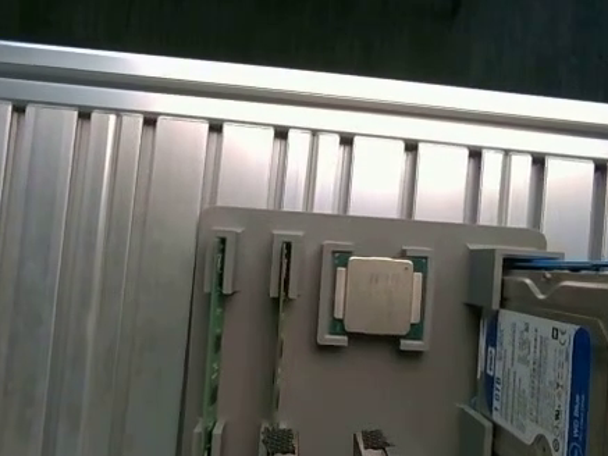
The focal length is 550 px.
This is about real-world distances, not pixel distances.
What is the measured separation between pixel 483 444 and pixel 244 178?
19.9cm

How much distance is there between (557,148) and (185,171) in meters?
0.229

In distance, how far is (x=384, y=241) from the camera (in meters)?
0.325

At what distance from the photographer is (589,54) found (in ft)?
4.104

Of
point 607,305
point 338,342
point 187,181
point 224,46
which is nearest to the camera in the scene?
point 607,305

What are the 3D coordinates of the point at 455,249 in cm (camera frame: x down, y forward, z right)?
(1.3, 32.7, 9.0)

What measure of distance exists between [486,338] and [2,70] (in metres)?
0.326

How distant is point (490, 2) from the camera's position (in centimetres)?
124.7

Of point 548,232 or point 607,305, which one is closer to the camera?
point 607,305

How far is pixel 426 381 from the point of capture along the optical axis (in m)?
0.321

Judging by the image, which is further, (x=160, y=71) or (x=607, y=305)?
(x=160, y=71)

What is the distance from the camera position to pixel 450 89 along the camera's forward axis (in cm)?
34.1

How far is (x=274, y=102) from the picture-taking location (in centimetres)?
34.1

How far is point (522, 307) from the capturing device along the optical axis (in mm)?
266

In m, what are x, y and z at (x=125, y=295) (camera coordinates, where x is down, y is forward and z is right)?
(0.040, 0.324, -0.106)

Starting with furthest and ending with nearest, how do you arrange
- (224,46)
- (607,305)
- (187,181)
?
(224,46) > (187,181) > (607,305)

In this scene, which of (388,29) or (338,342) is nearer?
(338,342)

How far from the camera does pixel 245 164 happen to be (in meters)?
0.331

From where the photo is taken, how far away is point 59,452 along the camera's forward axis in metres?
0.316

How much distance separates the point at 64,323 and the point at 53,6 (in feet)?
3.601

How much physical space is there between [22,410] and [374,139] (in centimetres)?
26.5

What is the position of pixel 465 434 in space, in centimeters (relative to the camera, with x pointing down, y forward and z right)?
(11.8, 31.0, 9.2)

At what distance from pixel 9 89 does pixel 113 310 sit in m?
0.147
